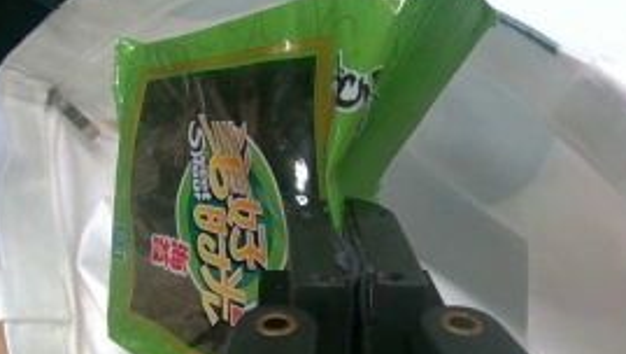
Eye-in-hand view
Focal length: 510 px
Of pixel (63, 78) and pixel (201, 38), the shallower in depth is pixel (201, 38).
Pixel (231, 271) appears at a camera distance of 131 mm.
Relative to the camera, pixel (77, 268) sits at a depth of 234 mm.
The estimated depth of pixel (166, 224) from the camera is 161 mm.
Relative to the camera, pixel (233, 119) sits at a depth of 132 mm.
Looking through the camera, pixel (410, 280) is about 77 mm away.
